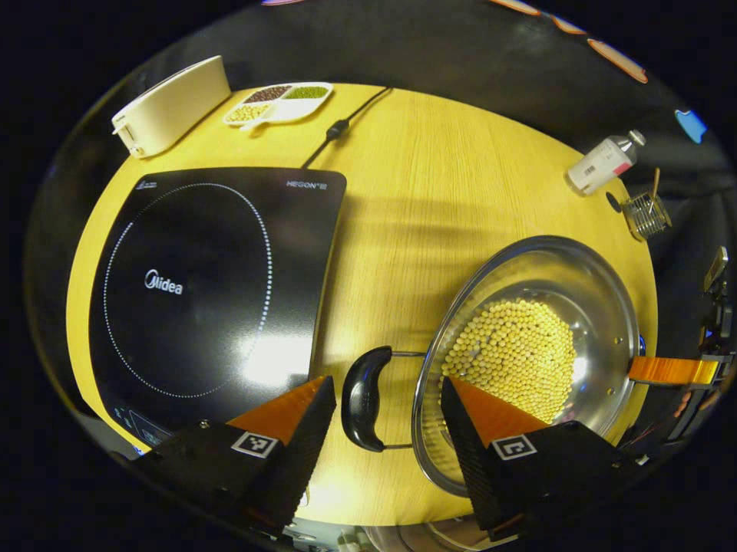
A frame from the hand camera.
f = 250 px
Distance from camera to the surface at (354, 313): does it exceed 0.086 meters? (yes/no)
Yes.

